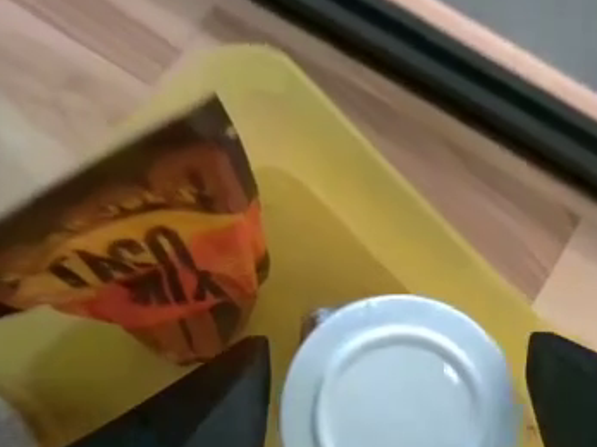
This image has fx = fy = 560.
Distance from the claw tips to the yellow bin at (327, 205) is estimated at 12.1cm.
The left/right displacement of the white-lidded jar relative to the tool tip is 0.3cm to the left.
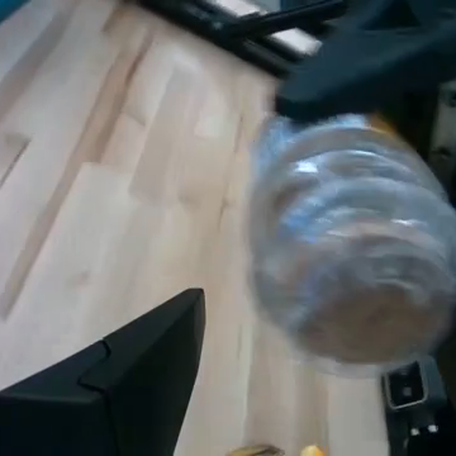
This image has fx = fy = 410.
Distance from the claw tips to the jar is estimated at 5.0cm.
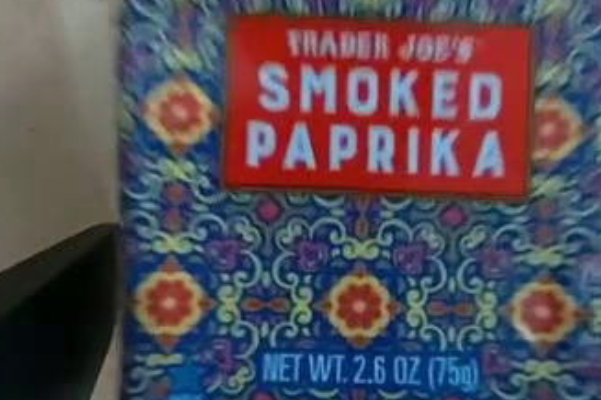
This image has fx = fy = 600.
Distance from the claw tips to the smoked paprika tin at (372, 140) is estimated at 4.5cm.
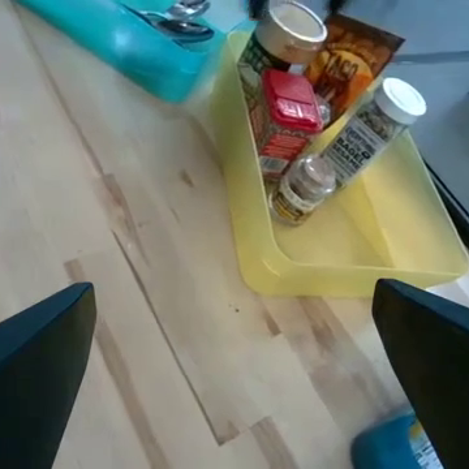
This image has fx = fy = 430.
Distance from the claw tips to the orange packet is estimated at 37.4cm.
